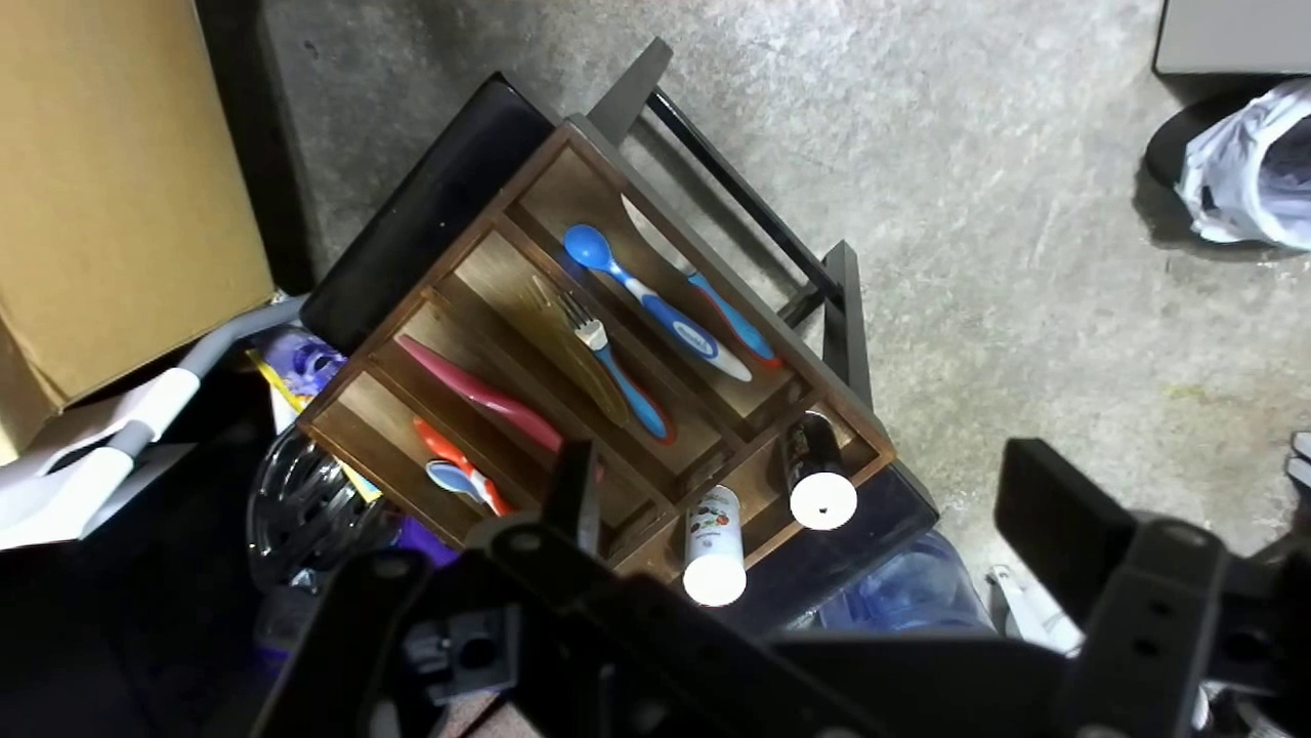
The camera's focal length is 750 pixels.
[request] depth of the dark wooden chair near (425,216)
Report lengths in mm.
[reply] 498 mm.
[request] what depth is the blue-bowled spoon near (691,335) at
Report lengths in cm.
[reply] 49.9 cm.
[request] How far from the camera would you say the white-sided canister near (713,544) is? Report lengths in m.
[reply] 0.510 m.
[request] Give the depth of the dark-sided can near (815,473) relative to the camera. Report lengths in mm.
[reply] 468 mm.
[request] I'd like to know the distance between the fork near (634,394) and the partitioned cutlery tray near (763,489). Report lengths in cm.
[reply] 12.1 cm.
